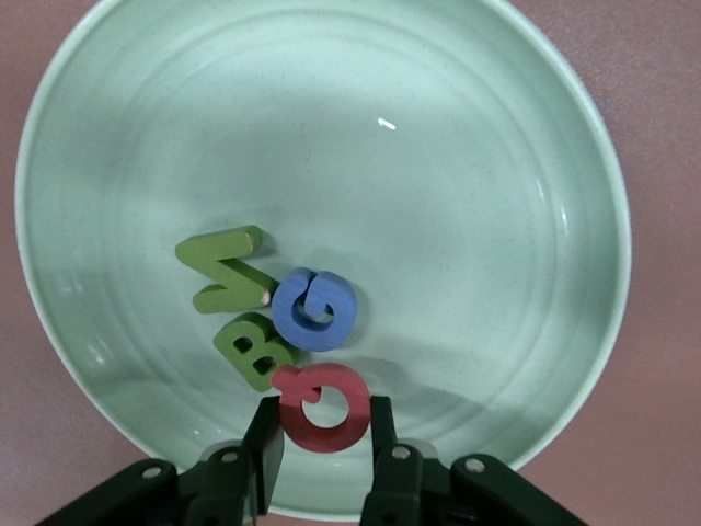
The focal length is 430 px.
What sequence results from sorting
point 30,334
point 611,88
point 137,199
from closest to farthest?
point 611,88
point 137,199
point 30,334

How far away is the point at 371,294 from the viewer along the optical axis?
6.23 inches

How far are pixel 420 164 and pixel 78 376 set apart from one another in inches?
5.90

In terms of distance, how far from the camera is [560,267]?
0.138 m

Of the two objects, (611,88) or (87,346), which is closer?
(611,88)

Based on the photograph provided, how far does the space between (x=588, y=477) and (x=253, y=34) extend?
213mm

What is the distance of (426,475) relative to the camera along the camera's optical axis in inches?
4.42

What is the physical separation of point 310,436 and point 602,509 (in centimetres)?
13.6

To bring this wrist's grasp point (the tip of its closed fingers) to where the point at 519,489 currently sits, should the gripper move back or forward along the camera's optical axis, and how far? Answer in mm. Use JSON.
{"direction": "back", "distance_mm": 66}

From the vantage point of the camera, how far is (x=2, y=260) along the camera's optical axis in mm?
179

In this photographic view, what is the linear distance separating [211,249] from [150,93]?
56mm

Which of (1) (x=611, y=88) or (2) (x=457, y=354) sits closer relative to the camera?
(1) (x=611, y=88)

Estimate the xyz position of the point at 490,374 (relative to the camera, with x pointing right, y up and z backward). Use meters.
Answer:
(0.052, -0.041, -0.159)

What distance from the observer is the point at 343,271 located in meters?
0.157

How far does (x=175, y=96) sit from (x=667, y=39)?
153 millimetres

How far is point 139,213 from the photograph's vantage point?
0.159 meters

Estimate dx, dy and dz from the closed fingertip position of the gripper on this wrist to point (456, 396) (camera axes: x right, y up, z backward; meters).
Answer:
(0.051, 0.008, -0.002)

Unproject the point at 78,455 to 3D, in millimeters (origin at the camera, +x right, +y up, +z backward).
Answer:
(-141, -98, -215)

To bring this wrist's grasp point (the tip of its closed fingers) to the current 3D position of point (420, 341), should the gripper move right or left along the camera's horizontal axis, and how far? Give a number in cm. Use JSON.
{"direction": "right", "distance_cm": 3.6}

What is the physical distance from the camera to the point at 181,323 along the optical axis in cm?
17.3

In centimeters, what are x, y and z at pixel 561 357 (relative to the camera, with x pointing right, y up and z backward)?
(7.0, -3.1, -14.1)

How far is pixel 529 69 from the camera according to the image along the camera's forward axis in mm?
111

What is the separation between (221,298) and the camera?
0.160 meters

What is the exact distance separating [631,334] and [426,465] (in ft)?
0.310

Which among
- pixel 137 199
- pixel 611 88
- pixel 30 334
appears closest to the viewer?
pixel 611 88

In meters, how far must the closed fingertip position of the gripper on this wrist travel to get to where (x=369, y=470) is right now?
0.032
